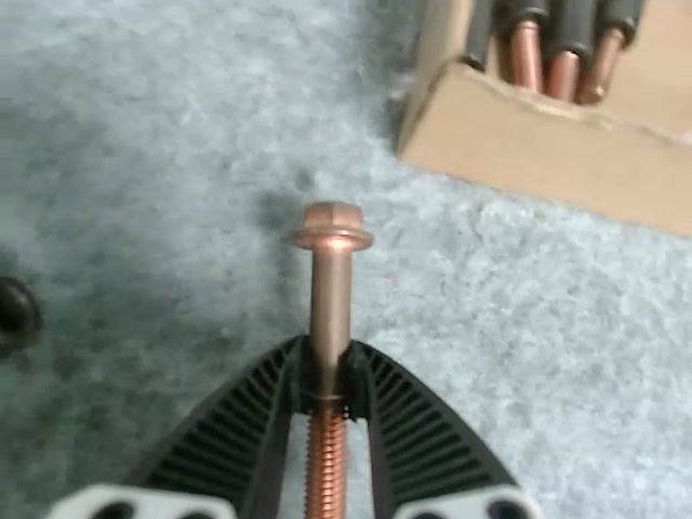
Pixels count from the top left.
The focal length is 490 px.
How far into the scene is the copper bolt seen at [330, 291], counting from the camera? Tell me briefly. Roughly 11.5 cm.
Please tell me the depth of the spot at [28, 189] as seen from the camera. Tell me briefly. Approximately 13.6 cm.
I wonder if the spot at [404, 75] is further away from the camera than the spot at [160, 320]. yep
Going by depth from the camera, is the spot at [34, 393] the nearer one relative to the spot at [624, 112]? yep
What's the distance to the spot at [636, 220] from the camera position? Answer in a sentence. I'd estimate 16.8 cm.
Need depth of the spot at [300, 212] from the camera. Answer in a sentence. The spot at [300, 212] sits about 14.9 cm away.
